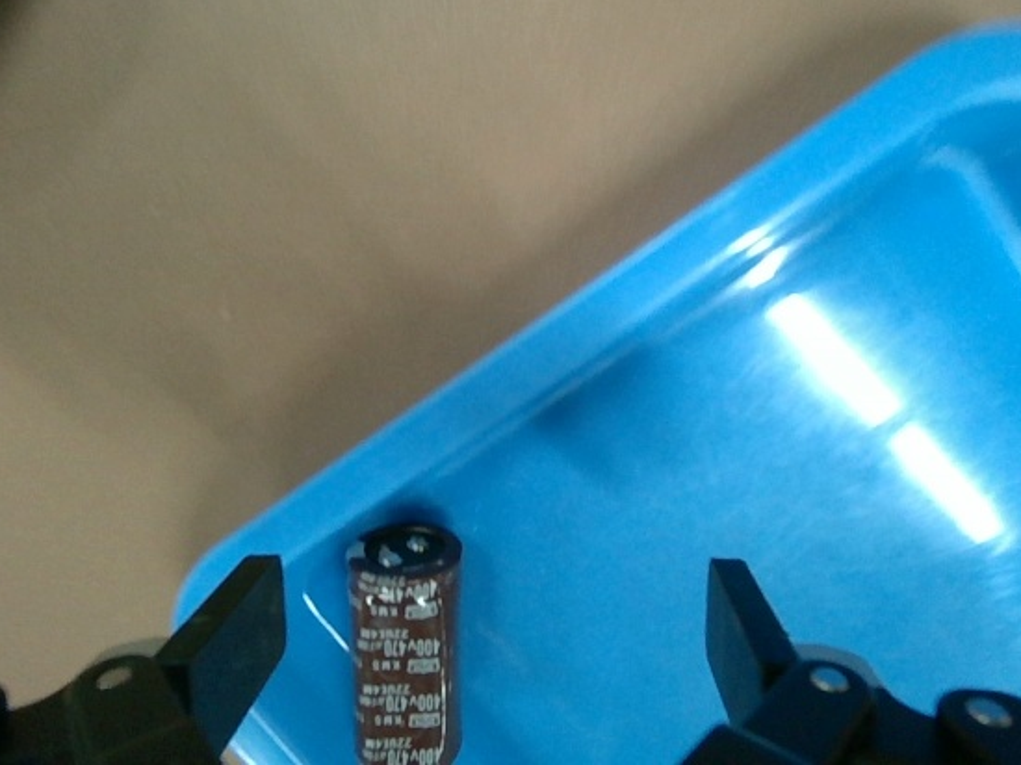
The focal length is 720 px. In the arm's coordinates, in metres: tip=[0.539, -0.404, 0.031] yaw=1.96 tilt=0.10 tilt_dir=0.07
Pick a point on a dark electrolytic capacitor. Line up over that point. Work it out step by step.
Dark electrolytic capacitor: pixel (405, 569)
Spot straight below the gripper: (507, 529)
Gap right in the picture ≈ -0.024 m
Gap up in the picture ≈ 0.000 m
Picture right, in the arm's axes = (cos(yaw), sin(yaw)) = (cos(1.96), sin(1.96)) = (-0.379, 0.925)
Picture up, in the arm's axes = (-sin(yaw), cos(yaw)) = (-0.925, -0.379)
Move = gap right * picture right + gap up * picture up = -0.024 * (-0.379, 0.925) + 0.000 * (-0.925, -0.379) = (0.009, -0.022) m
Goal = tip + move = (0.539, -0.404) + (0.009, -0.022) = (0.548, -0.426) m
Length of the move = sqrt(0.009^2 + (-0.022)^2) = 0.024 m
Lined up already (within 0.02 m)? 0.024 >= 0.02, so no
